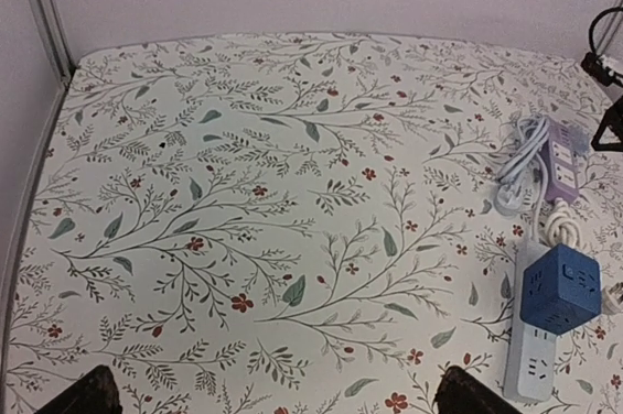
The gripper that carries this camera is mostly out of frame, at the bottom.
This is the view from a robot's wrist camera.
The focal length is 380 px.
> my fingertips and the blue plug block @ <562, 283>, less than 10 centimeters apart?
no
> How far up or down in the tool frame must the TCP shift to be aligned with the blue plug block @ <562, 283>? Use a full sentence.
The up/down move of the end effector in its own frame that lines it up with the blue plug block @ <562, 283> is 8.3 centimeters down.
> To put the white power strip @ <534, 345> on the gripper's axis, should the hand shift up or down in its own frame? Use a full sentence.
In the gripper's frame, the vertical direction toward the white power strip @ <534, 345> is down.
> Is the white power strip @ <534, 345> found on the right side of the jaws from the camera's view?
yes
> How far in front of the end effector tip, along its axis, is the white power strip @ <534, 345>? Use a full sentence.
For the fingertips to be even with the white power strip @ <534, 345>, the arm must advance 13.5 centimeters.
